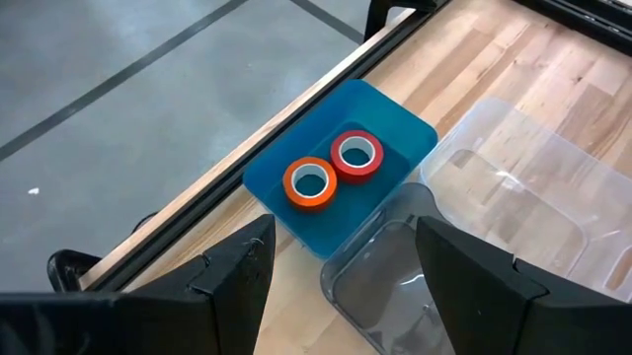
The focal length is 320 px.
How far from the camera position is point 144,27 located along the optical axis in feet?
5.85

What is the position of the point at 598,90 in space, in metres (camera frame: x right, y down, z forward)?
(0.401, -0.129, 0.451)

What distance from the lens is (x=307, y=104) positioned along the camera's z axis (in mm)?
422

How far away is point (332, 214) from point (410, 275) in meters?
0.11

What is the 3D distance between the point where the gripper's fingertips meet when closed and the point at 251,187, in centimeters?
23.2

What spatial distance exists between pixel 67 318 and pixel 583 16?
27.79 inches

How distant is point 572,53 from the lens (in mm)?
482

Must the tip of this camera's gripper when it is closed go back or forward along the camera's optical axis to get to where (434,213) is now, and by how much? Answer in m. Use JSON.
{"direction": "forward", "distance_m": 0.217}

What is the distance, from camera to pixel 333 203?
378mm

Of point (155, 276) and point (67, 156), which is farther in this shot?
point (67, 156)

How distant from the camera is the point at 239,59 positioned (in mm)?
1661

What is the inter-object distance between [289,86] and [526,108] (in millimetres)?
1275

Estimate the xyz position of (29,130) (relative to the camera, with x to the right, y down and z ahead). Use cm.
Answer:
(-135.2, -23.3, 148.0)

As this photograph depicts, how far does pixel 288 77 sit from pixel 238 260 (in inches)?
64.21

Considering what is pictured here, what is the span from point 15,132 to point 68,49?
0.54 meters

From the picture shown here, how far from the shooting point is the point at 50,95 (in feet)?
5.17

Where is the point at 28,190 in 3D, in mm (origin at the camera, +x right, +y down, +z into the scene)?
(-1232, 44, 1343)

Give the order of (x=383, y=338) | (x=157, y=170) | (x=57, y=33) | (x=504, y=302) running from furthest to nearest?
(x=57, y=33) → (x=157, y=170) → (x=383, y=338) → (x=504, y=302)

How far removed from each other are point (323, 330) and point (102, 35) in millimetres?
2109

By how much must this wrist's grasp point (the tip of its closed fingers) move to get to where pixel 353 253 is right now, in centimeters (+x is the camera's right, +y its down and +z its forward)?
(2.8, 6.2, 24.2)

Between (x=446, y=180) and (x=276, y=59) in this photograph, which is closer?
(x=446, y=180)

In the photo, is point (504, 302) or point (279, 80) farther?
point (279, 80)

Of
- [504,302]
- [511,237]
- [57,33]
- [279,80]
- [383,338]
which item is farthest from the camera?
[57,33]

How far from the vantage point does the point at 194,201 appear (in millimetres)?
364

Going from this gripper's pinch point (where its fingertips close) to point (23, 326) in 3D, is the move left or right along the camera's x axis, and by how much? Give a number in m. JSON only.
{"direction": "left", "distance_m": 0.043}

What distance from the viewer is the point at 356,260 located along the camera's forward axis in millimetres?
351

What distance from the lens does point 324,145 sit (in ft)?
1.35
